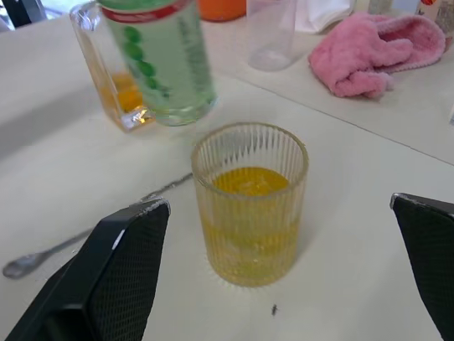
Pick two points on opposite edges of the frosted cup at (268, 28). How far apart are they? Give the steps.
Actual size ≈ 6.4 cm
Edge pixels: (247, 28), (294, 28)
Apparent size = 294 − 247 = 47 px
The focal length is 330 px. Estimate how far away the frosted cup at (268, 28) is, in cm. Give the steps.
Depth = focal length × actual size ÷ apparent size = 330 × 6.4 ÷ 47 = 44.9 cm
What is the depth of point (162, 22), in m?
0.225
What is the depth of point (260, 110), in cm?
39.8
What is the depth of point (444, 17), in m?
0.455
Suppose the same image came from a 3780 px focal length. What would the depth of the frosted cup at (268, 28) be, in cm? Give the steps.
Depth = focal length × actual size ÷ apparent size = 3780 × 6.4 ÷ 47 = 514.7 cm
